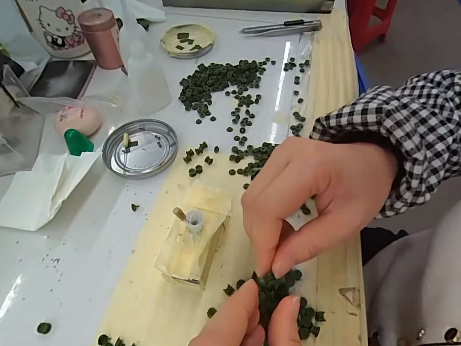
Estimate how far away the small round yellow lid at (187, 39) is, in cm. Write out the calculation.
Edge pixels: (161, 44), (214, 36)
True size ~ 8.3 cm
Apparent size = sqrt((214 - 161)**2 + (44 - 36)**2) = 54 px
Focal length ~ 270 px
Distance = focal length * true size / apparent size = 270 * 8.3 / 54 = 41.5 cm
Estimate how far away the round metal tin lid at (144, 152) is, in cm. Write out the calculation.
Edge pixels: (102, 148), (177, 148)
True size ~ 8.4 cm
Apparent size = 177 - 102 = 75 px
Distance = focal length * true size / apparent size = 270 * 8.4 / 75 = 30.2 cm
